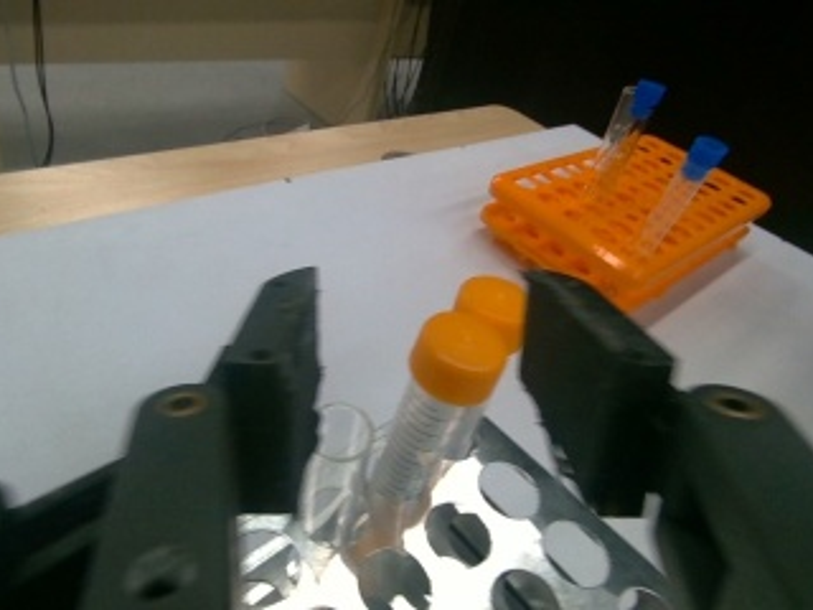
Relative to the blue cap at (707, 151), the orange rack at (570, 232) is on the left in the image.
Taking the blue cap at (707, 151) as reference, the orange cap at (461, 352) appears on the left side in the photo.
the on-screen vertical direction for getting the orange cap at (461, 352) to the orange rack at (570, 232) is up
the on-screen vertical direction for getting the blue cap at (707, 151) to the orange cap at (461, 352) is down
